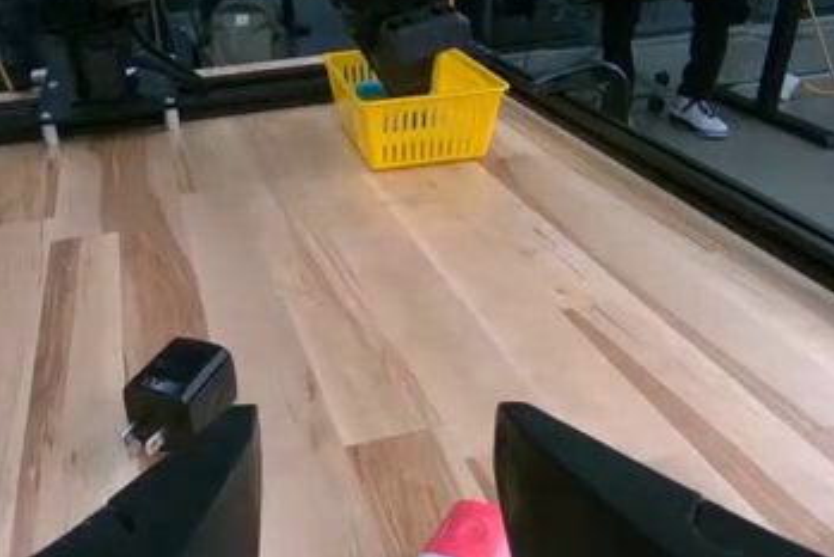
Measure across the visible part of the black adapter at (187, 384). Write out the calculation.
Real size ≈ 5.4 cm
Opposite edges: (130, 438), (225, 350)
Size in pixels = √((225 - 130)² + (438 - 350)²) = 129 px
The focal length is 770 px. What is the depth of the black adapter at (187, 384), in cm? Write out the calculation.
Distance from the camera = focal length · real size / size in pixels = 770 · 5.4 / 129 = 32.2 cm
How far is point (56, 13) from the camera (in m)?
0.67
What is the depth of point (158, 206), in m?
0.57
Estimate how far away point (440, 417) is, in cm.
33.6
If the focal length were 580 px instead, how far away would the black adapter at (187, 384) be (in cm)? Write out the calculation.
Distance from the camera = focal length · real size / size in pixels = 580 · 5.4 / 129 = 24.3 cm
